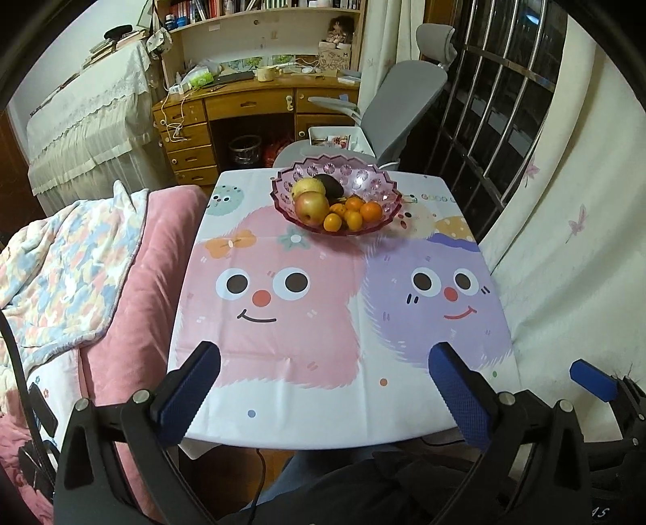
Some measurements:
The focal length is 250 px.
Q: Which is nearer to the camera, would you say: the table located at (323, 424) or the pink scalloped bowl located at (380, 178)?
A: The table is in front.
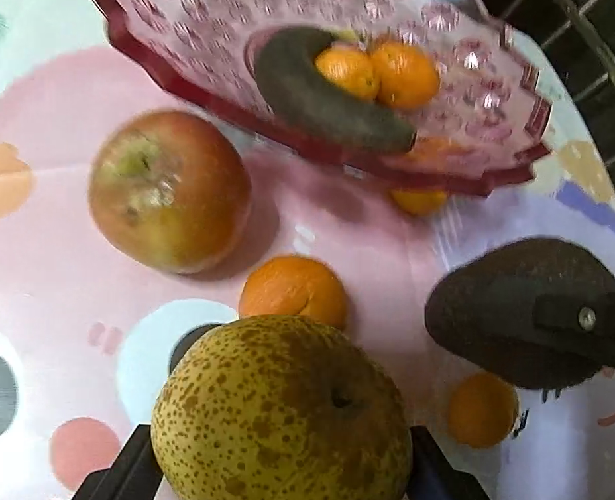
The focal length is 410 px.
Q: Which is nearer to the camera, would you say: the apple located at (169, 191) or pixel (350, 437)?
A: Pixel (350, 437) is in front.
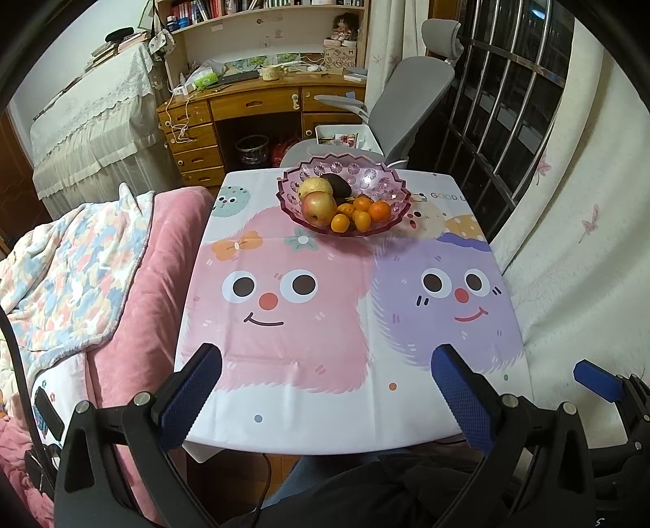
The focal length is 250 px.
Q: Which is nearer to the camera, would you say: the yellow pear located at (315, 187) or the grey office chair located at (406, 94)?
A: The yellow pear is in front.
